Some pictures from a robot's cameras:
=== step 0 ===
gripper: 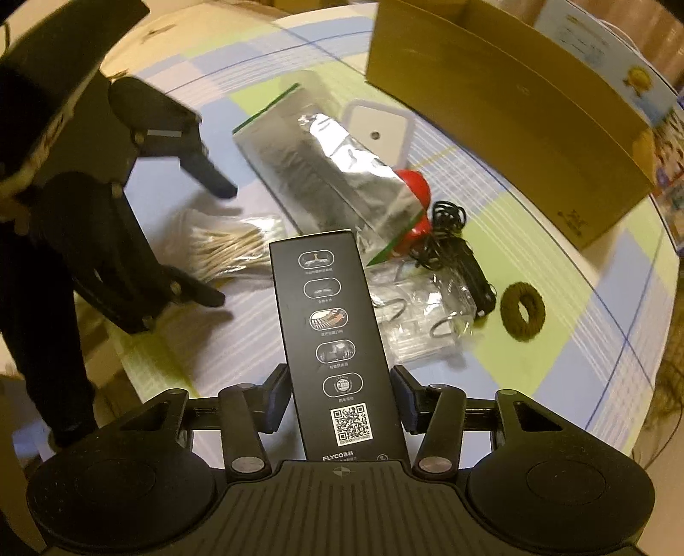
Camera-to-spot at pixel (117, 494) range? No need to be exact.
4 cm
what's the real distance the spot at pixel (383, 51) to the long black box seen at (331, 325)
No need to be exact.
33 cm
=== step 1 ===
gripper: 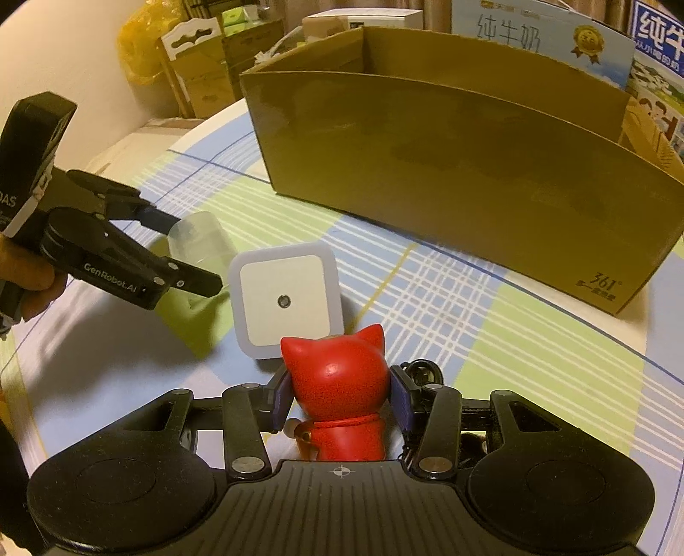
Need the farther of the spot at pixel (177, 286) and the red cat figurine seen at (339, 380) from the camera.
The spot at pixel (177, 286)
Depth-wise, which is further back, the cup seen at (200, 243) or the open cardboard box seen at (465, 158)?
The cup
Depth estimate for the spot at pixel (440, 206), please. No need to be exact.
21 cm
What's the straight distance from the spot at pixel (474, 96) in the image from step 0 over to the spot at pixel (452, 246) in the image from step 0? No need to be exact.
18 cm
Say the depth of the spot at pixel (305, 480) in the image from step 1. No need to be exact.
5 cm
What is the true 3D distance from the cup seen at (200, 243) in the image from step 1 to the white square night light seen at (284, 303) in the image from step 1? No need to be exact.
11 cm
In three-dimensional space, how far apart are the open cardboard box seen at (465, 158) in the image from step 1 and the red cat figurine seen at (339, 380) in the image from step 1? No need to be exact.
15 cm
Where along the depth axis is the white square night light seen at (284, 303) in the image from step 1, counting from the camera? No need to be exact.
18 cm
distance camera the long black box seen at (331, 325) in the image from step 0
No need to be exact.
12 cm
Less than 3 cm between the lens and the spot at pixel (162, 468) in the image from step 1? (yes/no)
No
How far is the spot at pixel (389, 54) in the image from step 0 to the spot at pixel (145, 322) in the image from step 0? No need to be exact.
35 cm
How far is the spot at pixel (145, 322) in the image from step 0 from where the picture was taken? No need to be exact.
14 cm
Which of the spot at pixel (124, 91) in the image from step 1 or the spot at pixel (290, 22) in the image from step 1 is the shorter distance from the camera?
The spot at pixel (124, 91) in the image from step 1
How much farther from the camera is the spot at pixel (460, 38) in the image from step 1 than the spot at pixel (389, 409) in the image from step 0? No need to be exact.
13 cm
